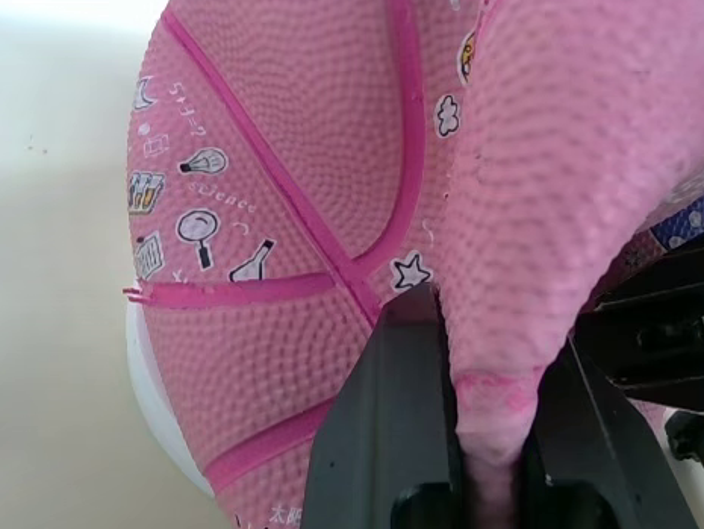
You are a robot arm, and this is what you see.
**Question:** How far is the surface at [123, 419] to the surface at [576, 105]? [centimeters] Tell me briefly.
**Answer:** Roughly 12.4 cm in a straight line.

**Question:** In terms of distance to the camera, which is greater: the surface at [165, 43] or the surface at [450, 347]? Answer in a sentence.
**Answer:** The surface at [165, 43] is further away.

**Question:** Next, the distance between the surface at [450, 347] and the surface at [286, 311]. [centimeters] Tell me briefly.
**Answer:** Best guess: 4.5 cm.

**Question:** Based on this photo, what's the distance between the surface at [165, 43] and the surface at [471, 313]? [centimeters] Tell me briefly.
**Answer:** 10.9 cm or so.

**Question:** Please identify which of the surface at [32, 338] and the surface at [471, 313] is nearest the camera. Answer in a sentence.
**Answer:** It's the surface at [471, 313].

